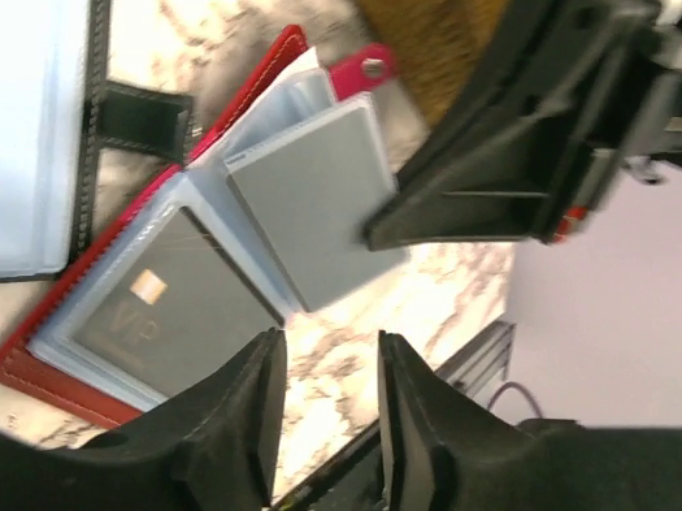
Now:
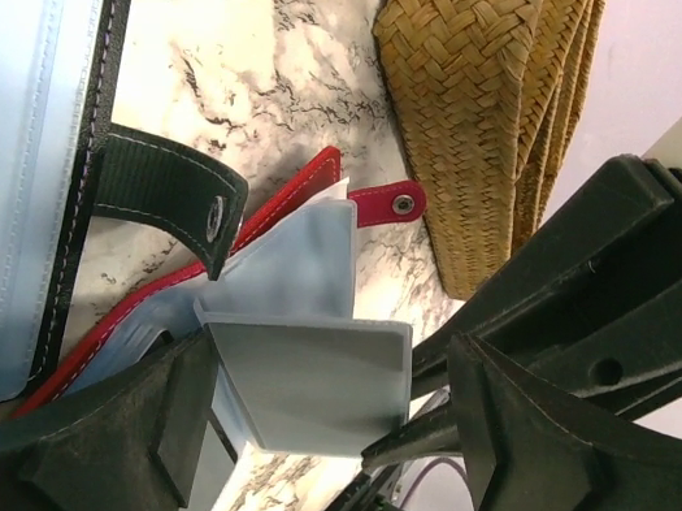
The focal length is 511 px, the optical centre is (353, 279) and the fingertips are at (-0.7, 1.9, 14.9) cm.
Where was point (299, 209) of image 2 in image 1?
[273, 87]
